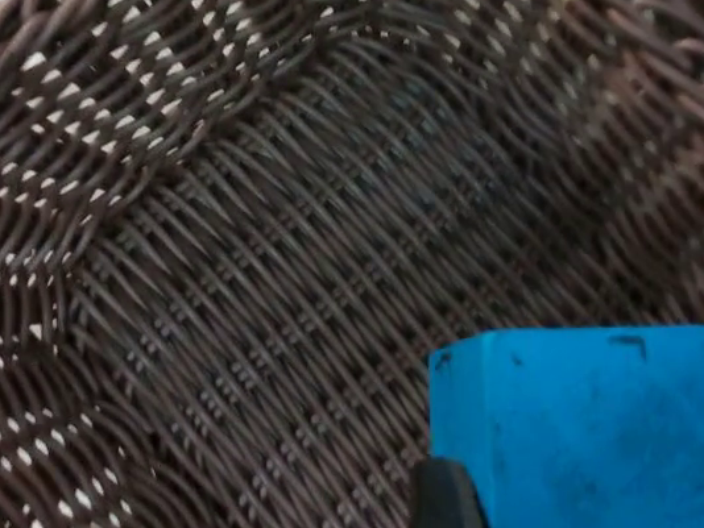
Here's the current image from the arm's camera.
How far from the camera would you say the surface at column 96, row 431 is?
202 millimeters
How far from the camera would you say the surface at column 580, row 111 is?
196 millimeters
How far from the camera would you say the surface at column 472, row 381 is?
106 millimeters
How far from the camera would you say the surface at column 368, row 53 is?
222 millimeters
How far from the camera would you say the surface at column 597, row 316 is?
211 millimeters
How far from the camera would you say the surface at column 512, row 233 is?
215 millimeters
